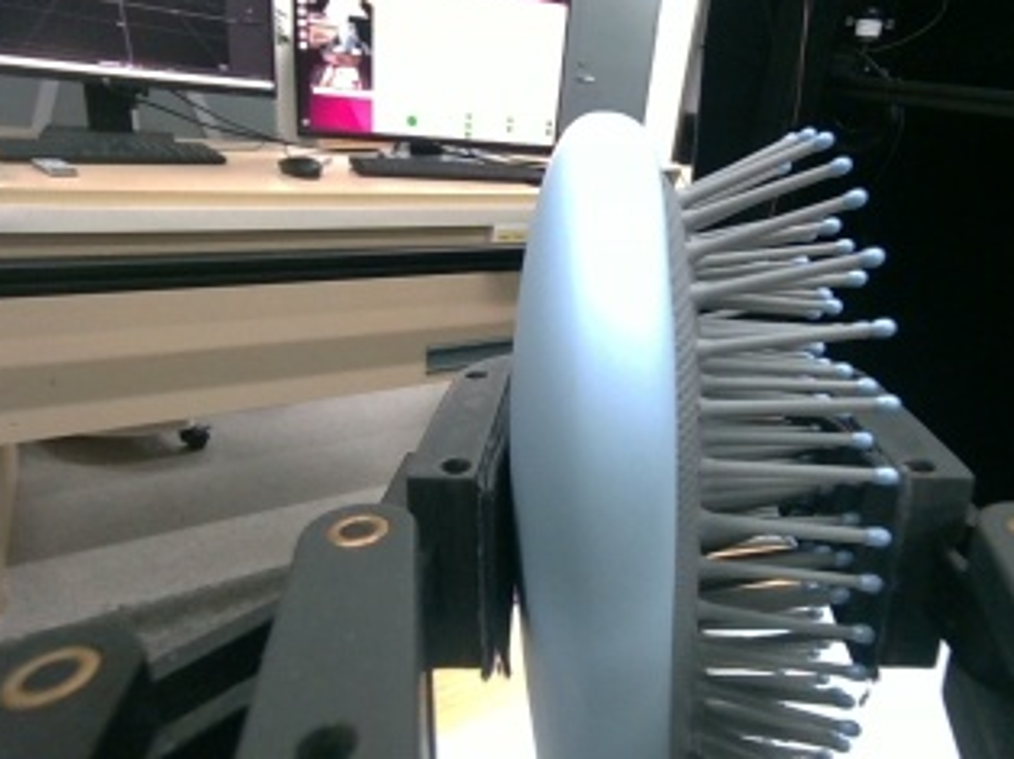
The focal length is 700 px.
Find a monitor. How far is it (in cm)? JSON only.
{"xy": [431, 59], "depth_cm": 153.5}
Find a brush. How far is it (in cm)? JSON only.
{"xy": [686, 402], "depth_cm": 7.9}
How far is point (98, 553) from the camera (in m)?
1.36
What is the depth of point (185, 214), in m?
1.08
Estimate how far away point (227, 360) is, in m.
1.28
